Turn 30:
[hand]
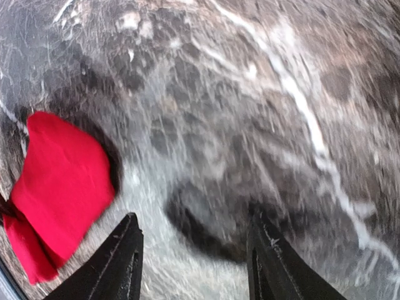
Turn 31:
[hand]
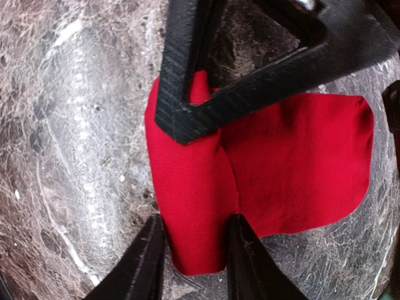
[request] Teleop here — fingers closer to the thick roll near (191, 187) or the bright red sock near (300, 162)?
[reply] the thick roll
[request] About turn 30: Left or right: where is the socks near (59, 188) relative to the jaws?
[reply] left
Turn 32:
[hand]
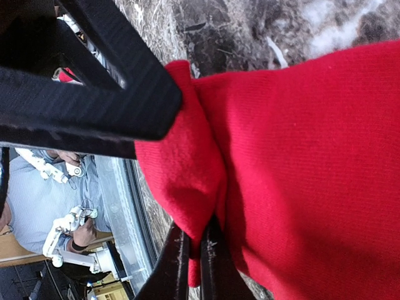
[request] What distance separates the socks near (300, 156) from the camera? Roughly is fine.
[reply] 0.05 metres
